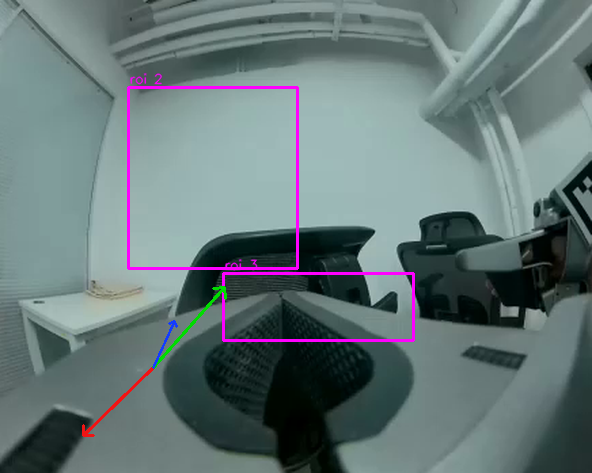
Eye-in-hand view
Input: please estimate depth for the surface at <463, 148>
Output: 1.43 meters
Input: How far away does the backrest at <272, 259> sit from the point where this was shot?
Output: 0.25 meters
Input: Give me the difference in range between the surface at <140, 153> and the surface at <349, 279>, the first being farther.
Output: 1.10 meters
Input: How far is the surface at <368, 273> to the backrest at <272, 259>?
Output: 1.27 meters
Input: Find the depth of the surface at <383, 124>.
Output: 1.42 meters
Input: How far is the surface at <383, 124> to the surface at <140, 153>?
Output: 2.06 meters
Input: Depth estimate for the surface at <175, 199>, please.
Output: 1.35 meters
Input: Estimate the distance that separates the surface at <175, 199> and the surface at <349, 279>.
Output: 1.49 meters
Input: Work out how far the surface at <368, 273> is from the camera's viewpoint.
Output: 1.38 meters
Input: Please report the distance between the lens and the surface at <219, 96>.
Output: 1.38 meters
